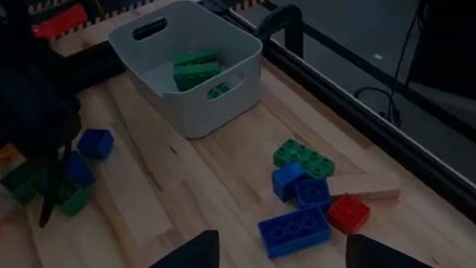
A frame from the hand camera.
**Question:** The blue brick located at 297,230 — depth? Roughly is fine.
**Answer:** Roughly 0.34 m from the viewpoint.

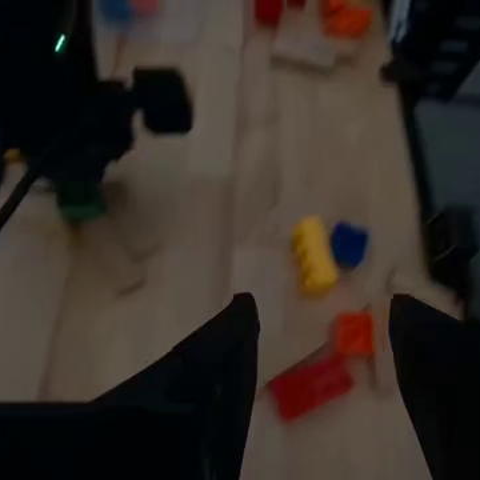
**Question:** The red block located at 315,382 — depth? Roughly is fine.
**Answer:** Roughly 0.34 m from the viewpoint.

